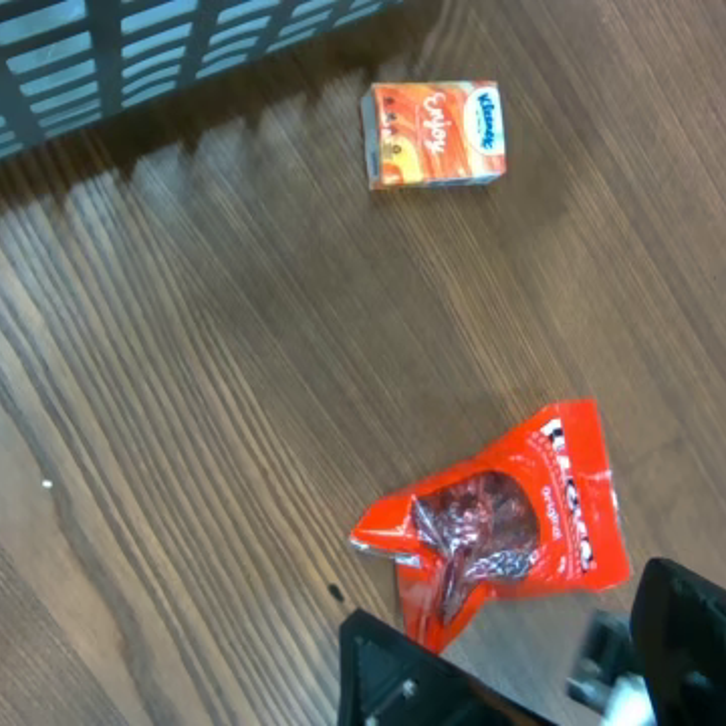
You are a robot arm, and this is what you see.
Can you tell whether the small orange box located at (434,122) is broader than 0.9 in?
yes
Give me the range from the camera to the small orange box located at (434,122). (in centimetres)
approximately 34.6 cm
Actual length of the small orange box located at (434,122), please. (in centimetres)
approximately 7.6 cm
